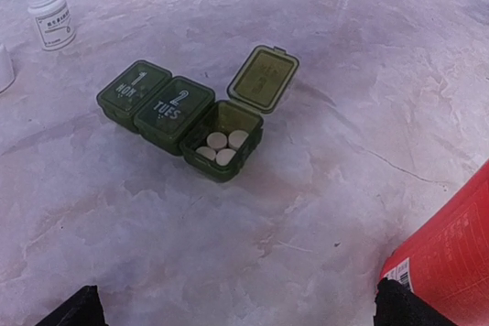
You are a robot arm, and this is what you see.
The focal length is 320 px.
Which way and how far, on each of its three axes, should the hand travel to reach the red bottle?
Right 7 cm, then up 2 cm, then back 1 cm
